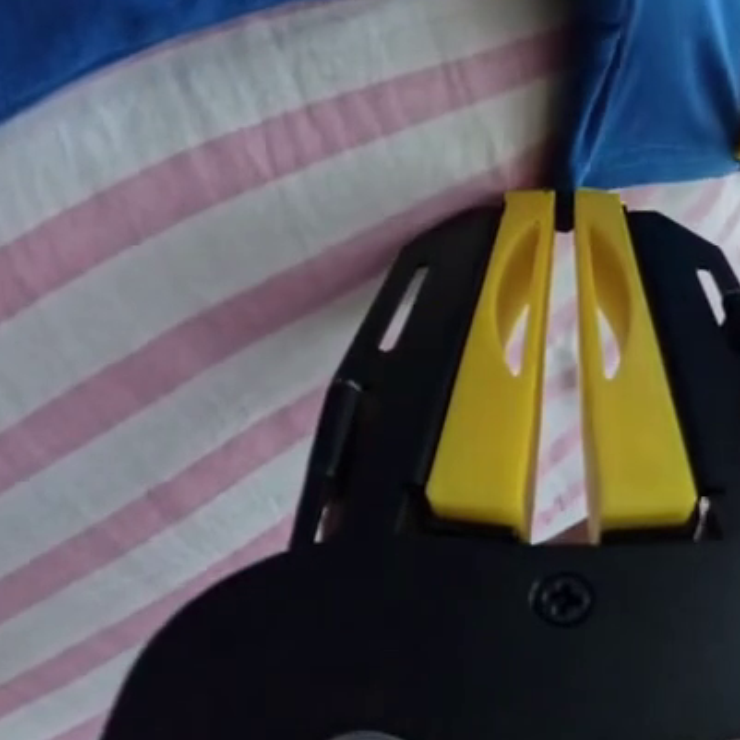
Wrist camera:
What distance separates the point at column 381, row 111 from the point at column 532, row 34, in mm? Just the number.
52

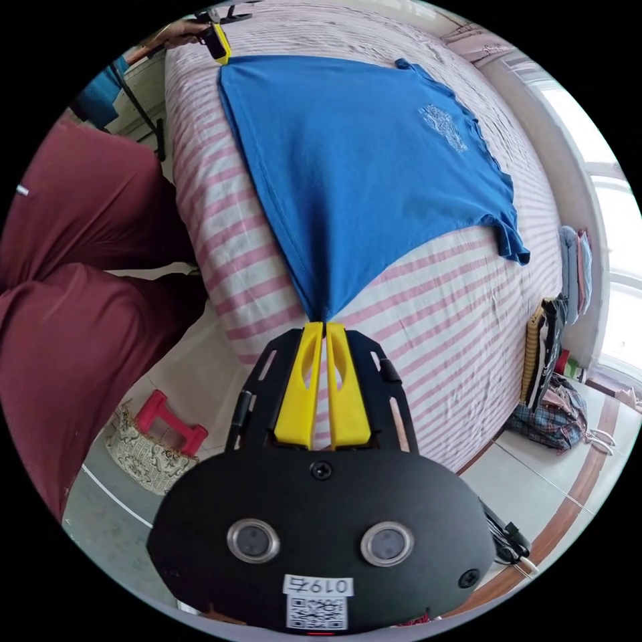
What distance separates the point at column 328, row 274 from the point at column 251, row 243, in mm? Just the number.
83

